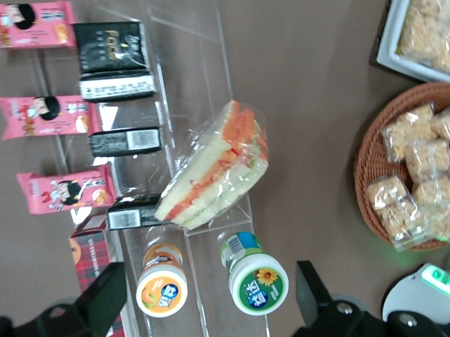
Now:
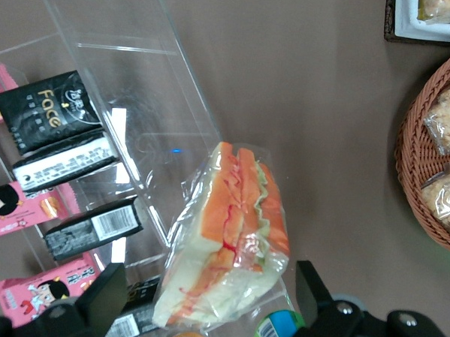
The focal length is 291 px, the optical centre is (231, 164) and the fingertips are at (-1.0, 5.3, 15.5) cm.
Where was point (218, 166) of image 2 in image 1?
[230, 112]
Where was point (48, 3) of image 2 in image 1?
out of view
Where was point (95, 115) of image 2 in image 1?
[143, 59]
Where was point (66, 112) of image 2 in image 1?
[123, 50]
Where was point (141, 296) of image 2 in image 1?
[146, 201]
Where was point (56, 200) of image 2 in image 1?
[89, 119]
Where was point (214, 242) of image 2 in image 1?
[228, 144]
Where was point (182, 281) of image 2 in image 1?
[195, 173]
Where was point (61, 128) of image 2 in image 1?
[117, 62]
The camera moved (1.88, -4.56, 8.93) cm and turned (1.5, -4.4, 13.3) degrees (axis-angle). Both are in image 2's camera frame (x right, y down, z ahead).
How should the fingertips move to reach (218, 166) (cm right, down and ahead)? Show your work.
In image 1: (230, 112)
Lens distortion: small
Without the rotation = (230, 112) rotated by (-1.5, 4.4, -13.3) degrees = (241, 119)
Shift in y = 119 − 166 = -47 px
Pixels from centre = 119 − 164 = -45 px
Depth = (focal length × move down − pixels from centre × move ahead) / shift = (291 × (-4.56) − (-45) × 8.93) / (-47) = (-1326.96 − (-401.85)) / (-47) = -925.11 / (-47) = 19.7 cm
Right of the camera = (x − centre x) × depth / focal length = (218 − 231) × 19.7 / 291 = -0.9 cm
Down from the camera = (y − centre y) × depth / focal length = (166 − 164) × 19.7 / 291 = 0.1 cm
From the fingertips = (right, down, depth) − fingertips = (-0.9, 0.1, 19.7) − (-1.0, 5.3, 15.5) = (0.1, -5.2, 4.2) cm
Between the fingers? no
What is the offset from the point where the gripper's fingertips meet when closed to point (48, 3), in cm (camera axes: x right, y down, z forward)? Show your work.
In image 1: out of view, so can't triangulate
Estimated depth ≈ 21.0 cm
Right of the camera ≈ -13.4 cm
Down from the camera ≈ -11.9 cm
From the fingertips = (right, down, depth) − fingertips = (-13.4, -11.9, 21.0) − (-1.0, 5.3, 15.5) = (-12.4, -17.2, 5.5) cm
Between the fingers? no
